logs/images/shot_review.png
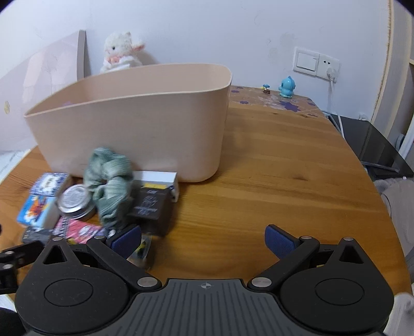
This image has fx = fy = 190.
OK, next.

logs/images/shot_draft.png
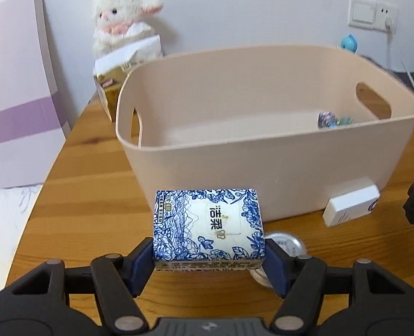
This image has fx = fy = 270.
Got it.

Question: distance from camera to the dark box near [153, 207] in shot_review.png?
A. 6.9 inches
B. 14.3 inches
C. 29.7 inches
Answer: A. 6.9 inches

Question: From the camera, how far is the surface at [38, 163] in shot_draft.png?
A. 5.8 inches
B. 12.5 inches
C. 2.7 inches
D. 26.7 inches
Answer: D. 26.7 inches

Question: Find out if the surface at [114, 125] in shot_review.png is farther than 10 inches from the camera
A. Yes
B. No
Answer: B. No

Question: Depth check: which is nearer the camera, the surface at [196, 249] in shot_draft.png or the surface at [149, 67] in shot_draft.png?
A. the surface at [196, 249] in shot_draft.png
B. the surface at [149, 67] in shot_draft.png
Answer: A. the surface at [196, 249] in shot_draft.png

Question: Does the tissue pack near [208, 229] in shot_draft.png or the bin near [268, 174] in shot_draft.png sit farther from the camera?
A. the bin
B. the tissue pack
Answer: A. the bin

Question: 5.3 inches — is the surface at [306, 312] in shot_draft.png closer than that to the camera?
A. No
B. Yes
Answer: B. Yes

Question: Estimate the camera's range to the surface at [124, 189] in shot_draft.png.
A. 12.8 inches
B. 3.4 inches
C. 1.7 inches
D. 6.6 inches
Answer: A. 12.8 inches

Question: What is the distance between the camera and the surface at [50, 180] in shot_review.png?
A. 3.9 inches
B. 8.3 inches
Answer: B. 8.3 inches

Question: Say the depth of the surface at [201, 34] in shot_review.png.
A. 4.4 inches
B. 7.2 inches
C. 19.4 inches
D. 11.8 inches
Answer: C. 19.4 inches

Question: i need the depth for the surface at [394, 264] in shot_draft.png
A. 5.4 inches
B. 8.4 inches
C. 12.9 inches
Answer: B. 8.4 inches

